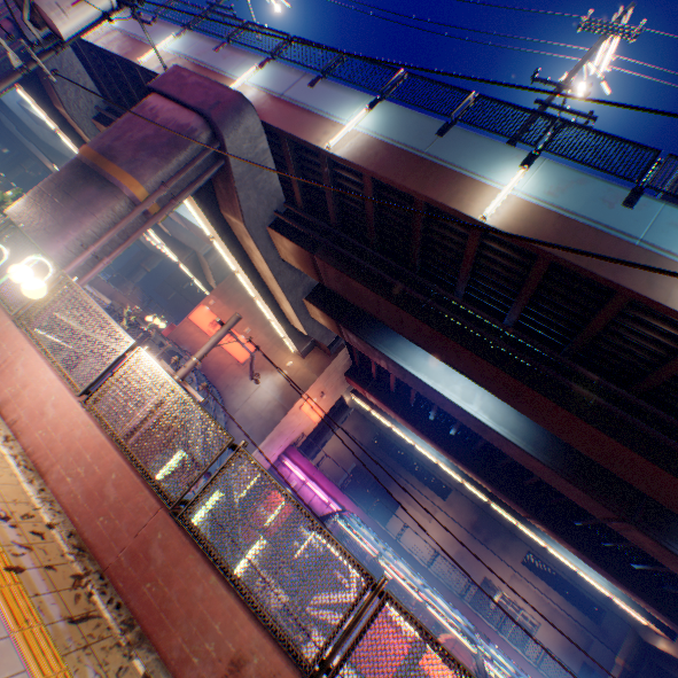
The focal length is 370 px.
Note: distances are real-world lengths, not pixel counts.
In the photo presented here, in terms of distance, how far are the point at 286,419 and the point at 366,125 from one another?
19198mm

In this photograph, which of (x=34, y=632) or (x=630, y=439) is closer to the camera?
(x=34, y=632)

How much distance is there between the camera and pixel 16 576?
12.5 ft

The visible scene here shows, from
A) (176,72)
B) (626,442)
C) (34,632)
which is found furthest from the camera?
(176,72)

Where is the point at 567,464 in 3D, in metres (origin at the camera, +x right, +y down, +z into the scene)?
(8.90, 4.87, 14.05)

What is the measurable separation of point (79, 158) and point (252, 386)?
17345mm

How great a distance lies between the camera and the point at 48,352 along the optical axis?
6.34 meters

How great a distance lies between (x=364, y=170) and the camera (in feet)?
34.0

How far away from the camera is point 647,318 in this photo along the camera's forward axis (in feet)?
26.3

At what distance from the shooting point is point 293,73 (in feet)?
41.9

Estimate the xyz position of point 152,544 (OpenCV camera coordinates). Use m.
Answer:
(-2.39, 2.63, 4.72)

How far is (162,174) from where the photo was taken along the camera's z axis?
1100 cm

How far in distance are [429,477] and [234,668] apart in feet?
146

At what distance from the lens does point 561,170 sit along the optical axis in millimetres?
9017

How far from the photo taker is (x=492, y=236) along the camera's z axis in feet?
30.5

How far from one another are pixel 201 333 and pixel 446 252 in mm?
23028

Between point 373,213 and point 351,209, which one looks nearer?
point 373,213

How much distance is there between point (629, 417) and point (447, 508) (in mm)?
38464

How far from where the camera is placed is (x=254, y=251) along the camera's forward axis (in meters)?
15.6

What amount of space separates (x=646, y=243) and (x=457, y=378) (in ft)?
30.7

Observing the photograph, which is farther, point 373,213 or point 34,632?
point 373,213

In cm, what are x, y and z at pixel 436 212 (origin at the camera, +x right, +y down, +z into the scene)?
(272, -351, 1021)

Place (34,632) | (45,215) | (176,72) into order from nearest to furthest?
(34,632)
(45,215)
(176,72)
